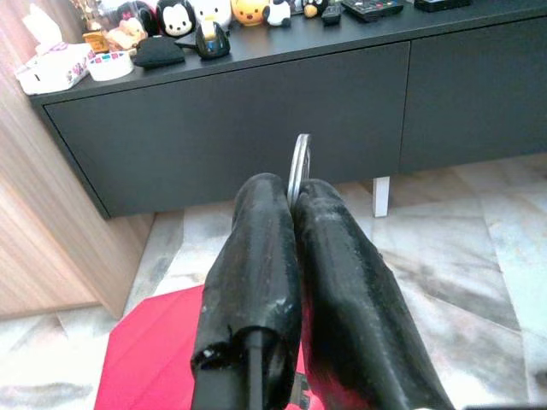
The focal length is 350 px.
By my estimate, the surface at <318, 393> is 66 mm from the camera.
By my estimate, the surface at <204, 308> is 63 mm from the camera.
By my estimate, the surface at <446, 357> is 731 mm from the camera.
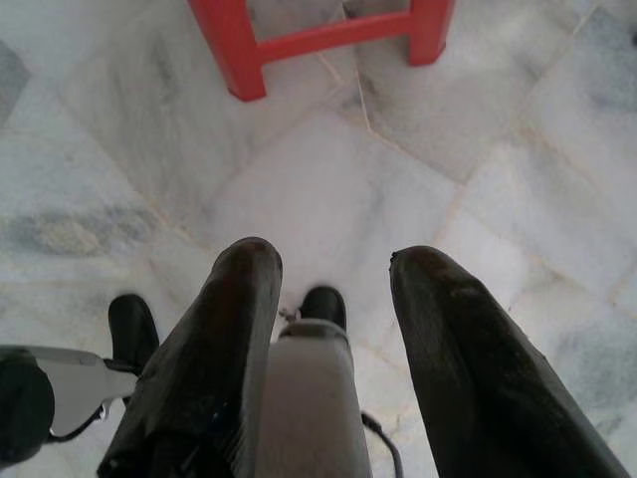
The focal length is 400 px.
By my estimate, the surface at <621, 245> is 616 mm from the camera.
By my estimate, the surface at <283, 98> is 641 mm from the camera.
By my estimate, the surface at <424, 190> is 630 mm from the camera.
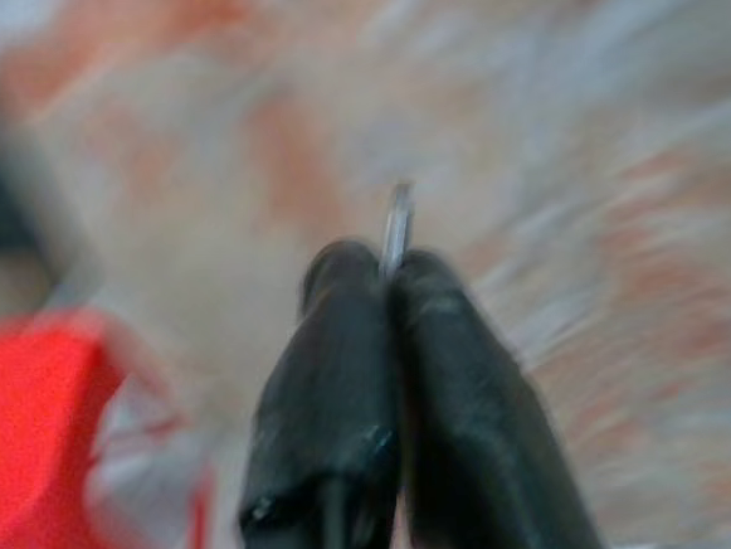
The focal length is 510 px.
By my estimate, the surface at <311, 53> is 205 mm from the camera.
By my estimate, the surface at <485, 165> is 239 mm from the camera.
By my estimate, the surface at <666, 28> is 202 mm from the camera.
